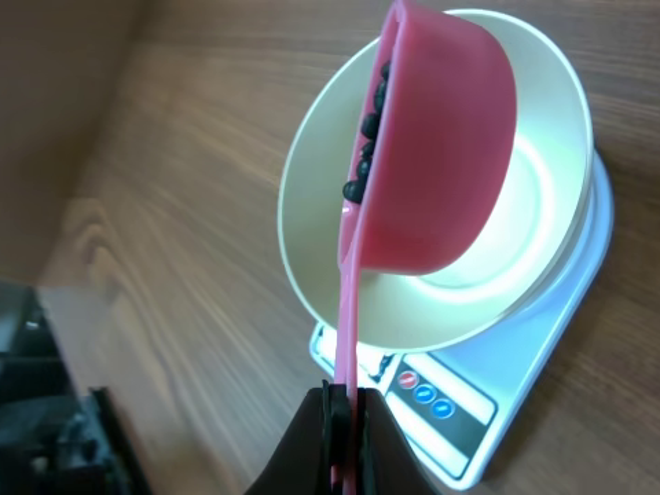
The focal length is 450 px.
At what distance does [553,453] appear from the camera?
236mm

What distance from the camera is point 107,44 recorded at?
776mm

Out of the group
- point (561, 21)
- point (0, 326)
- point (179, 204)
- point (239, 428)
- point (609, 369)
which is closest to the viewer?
point (609, 369)

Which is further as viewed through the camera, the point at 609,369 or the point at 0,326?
the point at 0,326

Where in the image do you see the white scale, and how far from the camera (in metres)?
(536, 365), 0.230 metres

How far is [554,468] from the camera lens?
235 millimetres

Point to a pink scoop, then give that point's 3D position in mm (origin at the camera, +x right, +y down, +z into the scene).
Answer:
(446, 151), at (28, -23, 104)

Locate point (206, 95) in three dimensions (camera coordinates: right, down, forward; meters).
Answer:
(-0.156, -0.193, 0.571)

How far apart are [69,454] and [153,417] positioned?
137 millimetres

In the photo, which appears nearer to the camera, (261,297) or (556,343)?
(556,343)

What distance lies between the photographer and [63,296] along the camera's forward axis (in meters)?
0.78

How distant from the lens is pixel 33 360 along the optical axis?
2274 millimetres

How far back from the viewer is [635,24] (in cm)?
24.9

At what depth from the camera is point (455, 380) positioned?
0.847 feet

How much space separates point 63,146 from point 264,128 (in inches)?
20.60

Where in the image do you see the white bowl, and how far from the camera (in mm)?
(307, 206), 272 mm

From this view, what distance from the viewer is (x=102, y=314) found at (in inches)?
25.87

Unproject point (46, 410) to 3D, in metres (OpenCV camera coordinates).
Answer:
(-1.457, 0.839, 2.328)

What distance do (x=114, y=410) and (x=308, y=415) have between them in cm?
59.8

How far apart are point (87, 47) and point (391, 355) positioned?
30.29 inches
